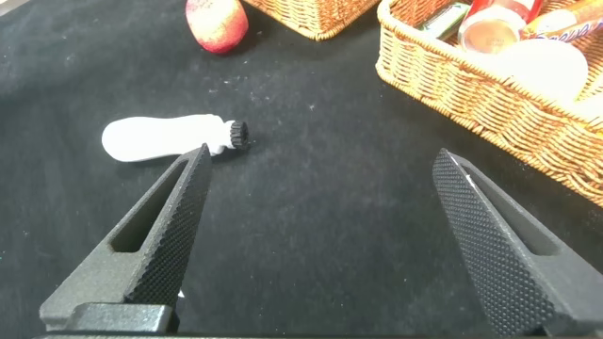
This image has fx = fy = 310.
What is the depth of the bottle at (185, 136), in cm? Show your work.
Actual span ≈ 15.1 cm
Opposite edges: (102, 140), (247, 134)
Span in the image = √((247 − 102)² + (140 − 134)²) = 145 px
Distance = focal length × actual span ÷ span in the image = 310 × 15.1 ÷ 145 = 32.3 cm
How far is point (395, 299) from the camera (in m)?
0.22
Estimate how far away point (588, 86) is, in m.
0.27
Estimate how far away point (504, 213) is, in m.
0.09
